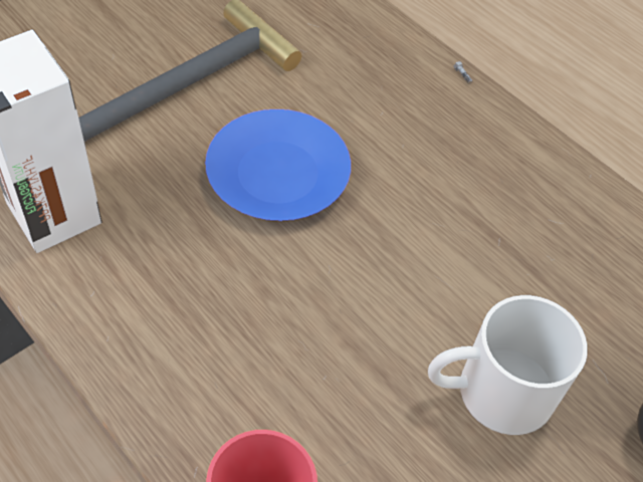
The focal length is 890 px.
Next, the distance between the hammer at x=196, y=69 and the mug at x=525, y=353. Measure in cm. Tell me briefly.
=> Looks like 45.6 cm.
Are the camera and the mug at x=525, y=353 less than 50 cm apart? (Y/N)
=> N
depth of pixel x=642, y=66
Measure in cm. Tell me briefly.
=> Looks like 207.6 cm.
What is the Euclidean distance between pixel x=506, y=312 and the plate at x=277, y=165? Measure in cm. Answer in a sentence.
=> It's about 29.3 cm.
How far is pixel x=600, y=290 from where the picture was taken? Measure in cm. Tell me briefly.
=> About 85.1 cm.
